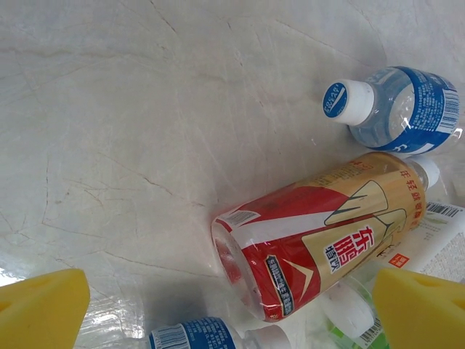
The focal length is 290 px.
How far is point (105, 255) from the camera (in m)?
0.181
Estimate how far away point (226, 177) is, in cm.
20.9
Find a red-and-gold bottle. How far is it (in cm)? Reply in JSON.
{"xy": [312, 233], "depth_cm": 16.2}
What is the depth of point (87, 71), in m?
0.172
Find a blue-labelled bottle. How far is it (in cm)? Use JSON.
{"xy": [399, 109], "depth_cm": 19.3}
